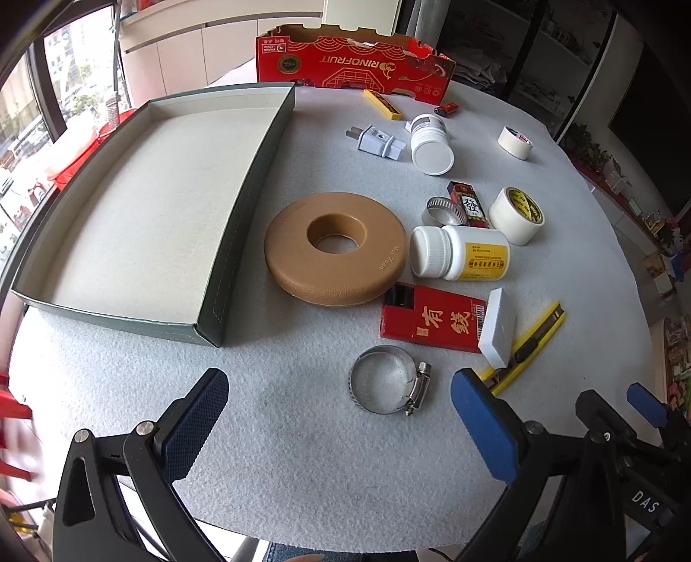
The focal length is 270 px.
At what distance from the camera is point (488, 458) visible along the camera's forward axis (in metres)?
0.067

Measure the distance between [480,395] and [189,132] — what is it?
0.337 meters

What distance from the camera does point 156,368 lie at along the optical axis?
0.120 metres

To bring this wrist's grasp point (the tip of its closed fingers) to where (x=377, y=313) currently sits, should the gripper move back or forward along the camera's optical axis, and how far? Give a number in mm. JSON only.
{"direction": "forward", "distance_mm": 22}

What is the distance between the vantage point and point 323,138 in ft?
0.761

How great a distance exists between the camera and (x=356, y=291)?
5.20 inches

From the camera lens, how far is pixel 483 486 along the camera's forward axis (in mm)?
108

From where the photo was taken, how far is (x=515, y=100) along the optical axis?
0.909 meters

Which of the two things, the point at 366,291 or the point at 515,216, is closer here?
the point at 366,291

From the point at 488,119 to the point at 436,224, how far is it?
14.87 inches

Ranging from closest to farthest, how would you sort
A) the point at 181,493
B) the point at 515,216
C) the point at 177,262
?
the point at 181,493 → the point at 177,262 → the point at 515,216

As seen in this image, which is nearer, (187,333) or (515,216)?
(187,333)

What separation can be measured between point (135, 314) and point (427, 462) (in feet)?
0.628

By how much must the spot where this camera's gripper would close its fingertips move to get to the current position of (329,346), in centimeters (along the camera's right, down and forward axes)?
(-0.5, -0.7, 1.0)

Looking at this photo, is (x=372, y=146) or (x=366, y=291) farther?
(x=372, y=146)

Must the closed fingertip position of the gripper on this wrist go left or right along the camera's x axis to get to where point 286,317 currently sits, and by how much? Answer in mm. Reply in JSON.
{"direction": "left", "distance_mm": 29}

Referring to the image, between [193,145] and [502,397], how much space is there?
0.339m

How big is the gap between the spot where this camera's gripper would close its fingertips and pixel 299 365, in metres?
0.021

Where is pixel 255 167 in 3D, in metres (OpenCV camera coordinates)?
(-0.056, -0.086, 0.159)

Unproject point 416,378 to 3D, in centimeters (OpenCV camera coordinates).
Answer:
(3.9, 4.2, 12.5)

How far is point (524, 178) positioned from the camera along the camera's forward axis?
0.857ft

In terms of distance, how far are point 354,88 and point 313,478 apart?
45.2 cm

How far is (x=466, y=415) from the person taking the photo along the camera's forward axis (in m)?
0.089

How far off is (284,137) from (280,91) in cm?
7.2

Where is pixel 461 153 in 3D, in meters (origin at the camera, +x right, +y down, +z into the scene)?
(0.143, -0.166, 0.256)

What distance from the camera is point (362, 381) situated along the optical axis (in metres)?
0.134

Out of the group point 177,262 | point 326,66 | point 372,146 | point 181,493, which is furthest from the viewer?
point 326,66
